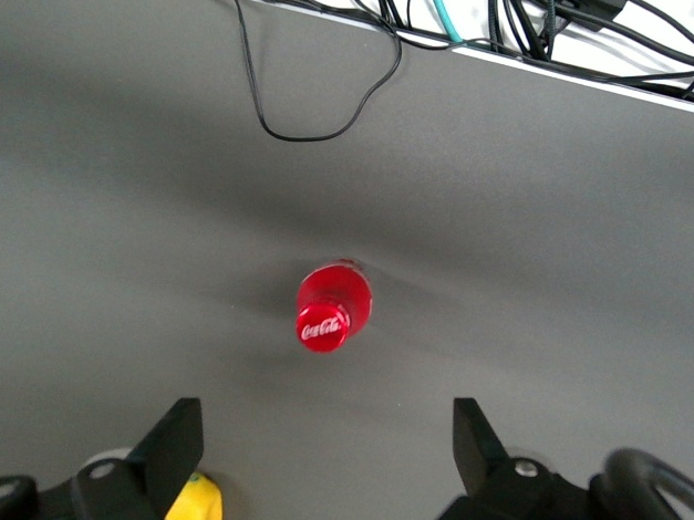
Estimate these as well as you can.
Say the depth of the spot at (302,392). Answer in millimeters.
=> 403 mm.
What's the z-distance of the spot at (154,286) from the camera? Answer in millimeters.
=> 403 mm.
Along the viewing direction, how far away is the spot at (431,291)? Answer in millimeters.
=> 394 mm.
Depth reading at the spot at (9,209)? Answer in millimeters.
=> 404 mm.
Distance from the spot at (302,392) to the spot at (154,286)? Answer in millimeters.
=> 173 mm.
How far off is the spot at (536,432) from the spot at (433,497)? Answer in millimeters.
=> 116 mm.
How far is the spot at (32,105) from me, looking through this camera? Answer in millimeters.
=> 398 mm.
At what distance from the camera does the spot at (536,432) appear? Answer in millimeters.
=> 398 mm.
